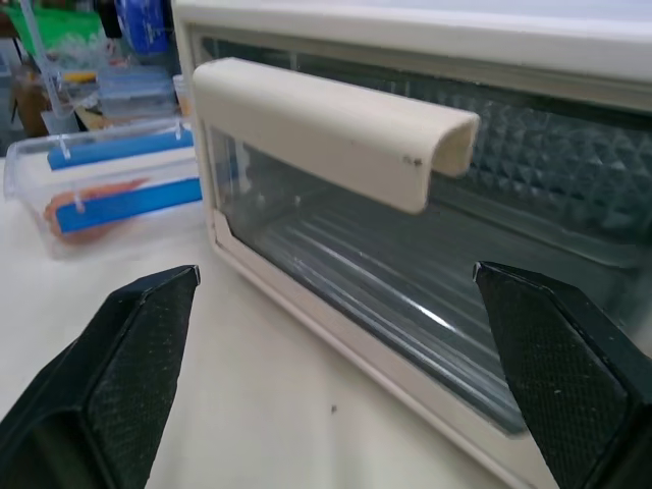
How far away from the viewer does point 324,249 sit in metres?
0.326

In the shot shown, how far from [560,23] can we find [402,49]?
5.8 cm

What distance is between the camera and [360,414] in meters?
0.238

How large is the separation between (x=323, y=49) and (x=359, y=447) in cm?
20.7

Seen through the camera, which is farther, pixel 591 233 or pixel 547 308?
pixel 591 233

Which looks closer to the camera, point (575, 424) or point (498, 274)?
point (575, 424)

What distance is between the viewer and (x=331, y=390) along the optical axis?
0.829 ft

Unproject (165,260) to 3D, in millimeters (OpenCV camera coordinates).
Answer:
(-142, 15, 371)

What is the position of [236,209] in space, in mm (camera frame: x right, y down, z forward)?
(-61, -26, 296)

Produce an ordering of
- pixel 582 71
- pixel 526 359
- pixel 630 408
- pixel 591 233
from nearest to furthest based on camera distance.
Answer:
1. pixel 630 408
2. pixel 526 359
3. pixel 582 71
4. pixel 591 233

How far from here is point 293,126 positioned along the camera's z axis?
16.8cm

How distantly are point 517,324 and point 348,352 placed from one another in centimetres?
15.2

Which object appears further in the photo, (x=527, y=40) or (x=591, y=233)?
(x=591, y=233)

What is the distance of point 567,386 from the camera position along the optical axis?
6.7 cm

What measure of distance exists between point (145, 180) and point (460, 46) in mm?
296

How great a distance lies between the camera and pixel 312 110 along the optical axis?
0.157 meters

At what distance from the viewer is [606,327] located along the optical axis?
0.065m

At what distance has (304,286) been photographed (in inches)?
10.00

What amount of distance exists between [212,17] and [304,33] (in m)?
0.066

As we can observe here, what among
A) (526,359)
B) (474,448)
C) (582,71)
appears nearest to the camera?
(526,359)

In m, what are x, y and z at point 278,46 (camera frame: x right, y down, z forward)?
(-0.021, -0.102, 0.206)

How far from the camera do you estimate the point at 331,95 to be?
15.6 centimetres

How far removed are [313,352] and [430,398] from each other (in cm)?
10.4
